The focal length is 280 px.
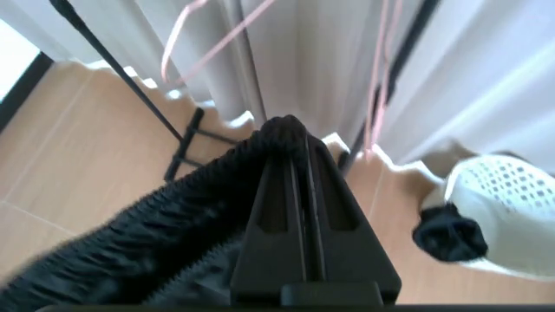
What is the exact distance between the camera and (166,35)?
0.984 m

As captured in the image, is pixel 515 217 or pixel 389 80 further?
pixel 515 217

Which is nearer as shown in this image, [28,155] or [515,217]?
[515,217]

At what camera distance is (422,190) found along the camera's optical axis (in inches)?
50.23

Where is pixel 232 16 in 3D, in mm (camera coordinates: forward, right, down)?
(743, -118, -365)

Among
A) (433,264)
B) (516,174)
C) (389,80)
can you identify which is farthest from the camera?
(433,264)

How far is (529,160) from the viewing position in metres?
0.944

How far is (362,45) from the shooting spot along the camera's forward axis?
77.6cm

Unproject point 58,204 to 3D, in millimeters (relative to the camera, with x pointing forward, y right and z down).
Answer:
(1365, -1063, 235)

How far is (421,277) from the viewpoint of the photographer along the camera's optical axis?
1.152 meters

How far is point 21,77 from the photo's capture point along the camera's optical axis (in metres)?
1.555

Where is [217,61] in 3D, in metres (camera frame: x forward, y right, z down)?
(1.039, -0.221, -0.345)

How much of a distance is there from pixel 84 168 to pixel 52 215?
0.256 metres

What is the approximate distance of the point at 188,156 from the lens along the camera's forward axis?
142.2cm

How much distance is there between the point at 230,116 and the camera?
141.5 cm

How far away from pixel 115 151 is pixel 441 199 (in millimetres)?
1469

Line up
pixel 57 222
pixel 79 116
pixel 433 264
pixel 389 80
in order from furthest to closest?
pixel 79 116
pixel 57 222
pixel 433 264
pixel 389 80

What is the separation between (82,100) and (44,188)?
0.513 meters

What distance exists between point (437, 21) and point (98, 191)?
4.965ft

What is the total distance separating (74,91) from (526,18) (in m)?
1.950

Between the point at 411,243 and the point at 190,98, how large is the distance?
127.9cm

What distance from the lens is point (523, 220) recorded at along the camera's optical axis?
1.084 meters

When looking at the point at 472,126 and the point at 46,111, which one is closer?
the point at 472,126
